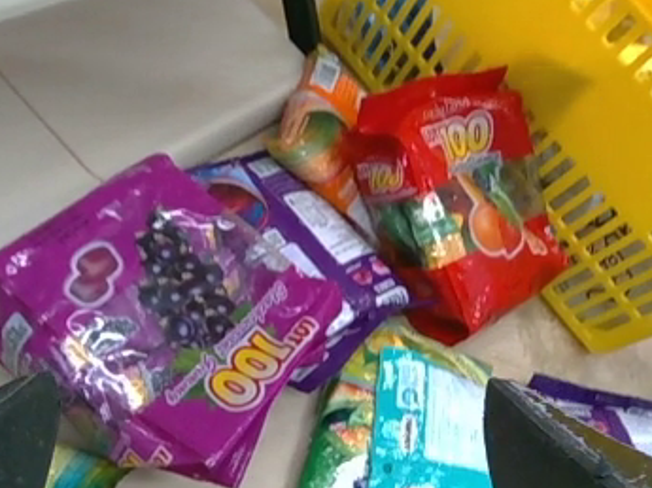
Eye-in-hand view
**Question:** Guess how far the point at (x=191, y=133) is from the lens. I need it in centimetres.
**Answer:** Maybe 48.3 centimetres.

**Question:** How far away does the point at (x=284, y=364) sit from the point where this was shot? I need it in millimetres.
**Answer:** It's 354 millimetres away.

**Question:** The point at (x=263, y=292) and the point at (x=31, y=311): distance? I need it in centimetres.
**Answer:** roughly 11.9 centimetres

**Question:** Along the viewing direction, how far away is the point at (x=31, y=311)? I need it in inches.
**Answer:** About 12.9 inches.

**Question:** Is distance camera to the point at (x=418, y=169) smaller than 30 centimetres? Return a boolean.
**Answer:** False

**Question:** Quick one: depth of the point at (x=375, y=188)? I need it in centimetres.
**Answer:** The camera is 49.8 centimetres from the point at (x=375, y=188).

